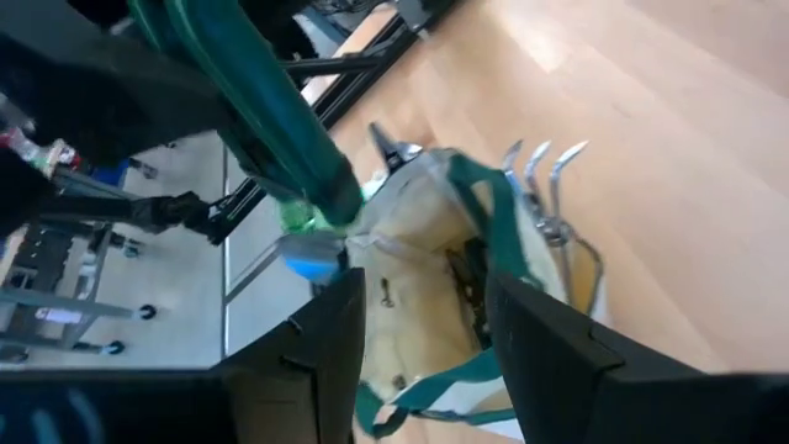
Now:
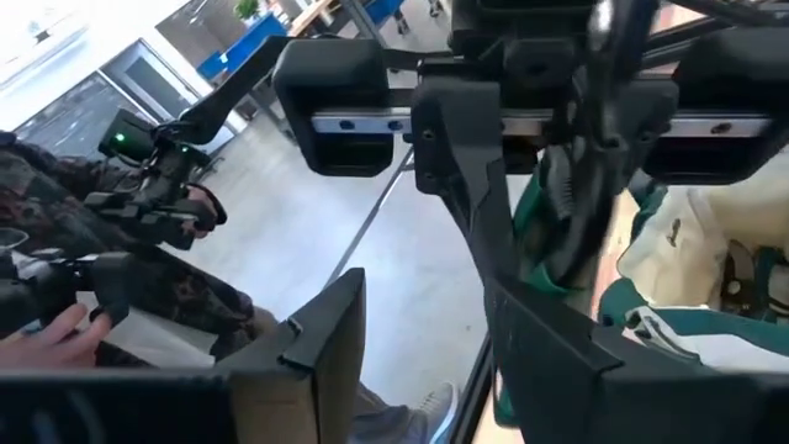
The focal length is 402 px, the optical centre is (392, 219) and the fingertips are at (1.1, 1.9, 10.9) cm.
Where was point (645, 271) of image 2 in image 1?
[379, 356]
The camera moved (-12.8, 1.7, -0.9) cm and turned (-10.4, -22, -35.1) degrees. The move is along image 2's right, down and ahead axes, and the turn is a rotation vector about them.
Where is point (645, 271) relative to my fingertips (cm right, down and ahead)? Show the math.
Same point in image 1: (379, 356)
Lens distortion: small
Corrected for the turn = (379, 356) rotated by (10.4, 22, 35.1) degrees = (471, 299)
Shift in x = 471 - 645 = -174 px
Pixels from centre = 471 - 392 = 79 px
Depth = (focal length * move right - pixels from centre * move ahead) / shift = (402 * (-12.8) - 79 * (-0.9)) / (-174) = (-5145.6 - (-71.1)) / (-174) = -5074.5 / (-174) = 29.2 cm
Right of the camera = (x - centre x) * depth / focal length = (645 - 392) * 29.2 / 402 = 18.4 cm
Down from the camera = (y - centre y) * depth / focal length = (271 - 219) * 29.2 / 402 = 3.8 cm
From the fingertips = (right, down, depth) - fingertips = (18.4, 3.8, 29.2) - (1.1, 1.9, 10.9) = (17.3, 1.9, 18.3) cm
Is that point where the fingertips would close? no
